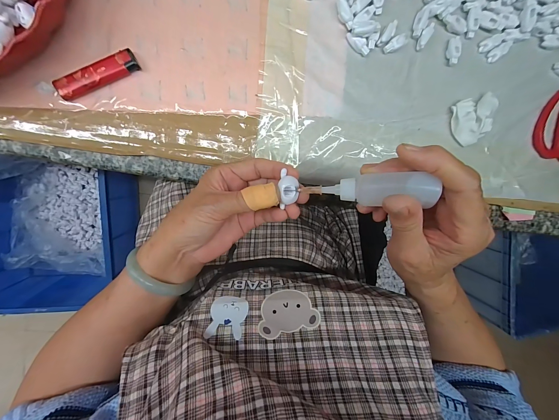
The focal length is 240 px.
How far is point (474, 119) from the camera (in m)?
0.263
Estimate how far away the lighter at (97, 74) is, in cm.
22.4
